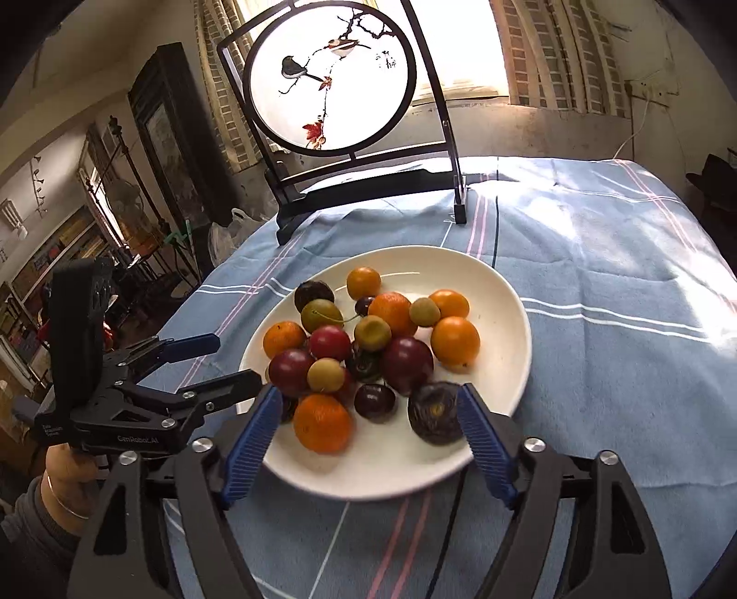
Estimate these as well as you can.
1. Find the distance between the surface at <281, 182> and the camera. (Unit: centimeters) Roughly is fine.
51 cm.
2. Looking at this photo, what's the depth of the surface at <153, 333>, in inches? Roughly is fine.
88 in or so.
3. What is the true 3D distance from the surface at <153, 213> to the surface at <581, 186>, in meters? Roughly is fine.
Close to 2.51 m.
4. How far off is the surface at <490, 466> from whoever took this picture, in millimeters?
Estimated at 75 mm.
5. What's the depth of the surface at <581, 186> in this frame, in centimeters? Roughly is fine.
Its depth is about 37 cm.
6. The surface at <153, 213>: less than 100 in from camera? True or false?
true
